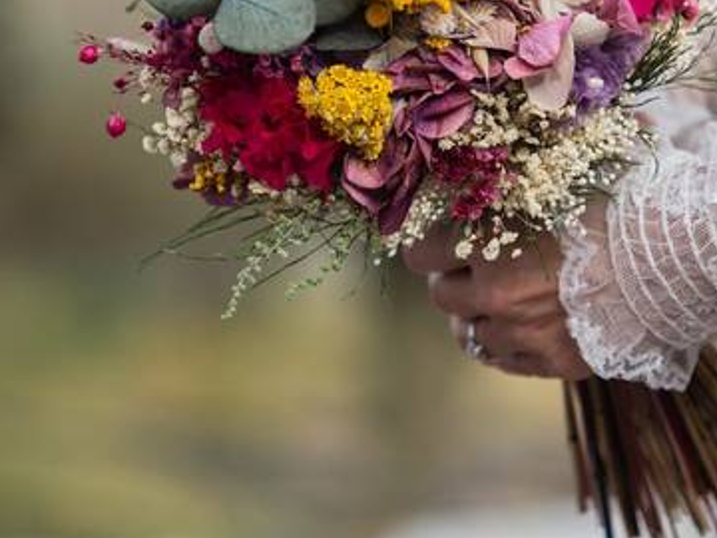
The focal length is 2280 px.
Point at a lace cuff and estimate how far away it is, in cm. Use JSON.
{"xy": [658, 271], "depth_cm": 94.8}
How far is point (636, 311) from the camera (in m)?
0.957
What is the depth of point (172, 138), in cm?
93.6
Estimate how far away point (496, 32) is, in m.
0.911
